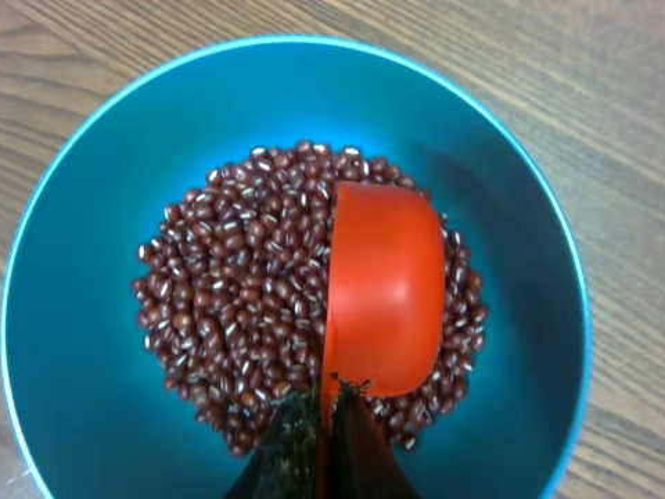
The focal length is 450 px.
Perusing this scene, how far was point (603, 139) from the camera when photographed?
215 mm

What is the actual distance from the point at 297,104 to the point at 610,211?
0.159m

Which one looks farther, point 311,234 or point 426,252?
point 311,234

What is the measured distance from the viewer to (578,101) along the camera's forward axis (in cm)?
21.6

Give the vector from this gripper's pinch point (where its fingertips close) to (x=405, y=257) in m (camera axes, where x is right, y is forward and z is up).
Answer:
(0.017, 0.014, 0.033)

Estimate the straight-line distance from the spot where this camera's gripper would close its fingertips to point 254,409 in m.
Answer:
0.086

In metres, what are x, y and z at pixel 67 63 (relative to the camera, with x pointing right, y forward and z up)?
(-0.145, 0.244, 0.102)

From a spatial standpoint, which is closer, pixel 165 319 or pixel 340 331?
pixel 340 331

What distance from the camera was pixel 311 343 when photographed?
6.62 inches

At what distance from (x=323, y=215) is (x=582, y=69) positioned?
15.4cm

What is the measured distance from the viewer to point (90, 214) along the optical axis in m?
0.149

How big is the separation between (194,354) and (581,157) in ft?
0.648

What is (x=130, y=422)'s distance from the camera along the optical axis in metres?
0.159

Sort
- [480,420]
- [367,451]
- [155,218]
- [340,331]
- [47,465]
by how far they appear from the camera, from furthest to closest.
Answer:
[155,218] > [480,420] > [47,465] > [340,331] > [367,451]

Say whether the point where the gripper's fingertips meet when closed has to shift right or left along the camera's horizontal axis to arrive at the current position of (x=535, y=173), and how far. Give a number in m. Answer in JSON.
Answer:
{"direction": "right", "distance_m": 0.052}

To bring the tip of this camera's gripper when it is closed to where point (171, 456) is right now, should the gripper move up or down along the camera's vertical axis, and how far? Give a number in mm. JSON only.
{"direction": "down", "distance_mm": 41}

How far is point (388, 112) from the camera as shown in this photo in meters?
0.149

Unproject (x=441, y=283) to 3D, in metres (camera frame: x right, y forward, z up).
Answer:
(0.028, 0.115, -0.009)

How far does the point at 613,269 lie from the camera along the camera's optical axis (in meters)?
0.212

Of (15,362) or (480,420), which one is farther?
(480,420)

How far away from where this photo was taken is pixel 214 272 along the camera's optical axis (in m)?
0.173

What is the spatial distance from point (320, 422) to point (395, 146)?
4.46 inches

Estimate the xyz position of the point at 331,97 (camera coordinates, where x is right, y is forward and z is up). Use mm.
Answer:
(0, 150, 51)

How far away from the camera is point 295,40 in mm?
124

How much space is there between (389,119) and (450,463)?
119 mm

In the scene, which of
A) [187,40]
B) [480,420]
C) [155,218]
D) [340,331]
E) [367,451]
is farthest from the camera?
[187,40]
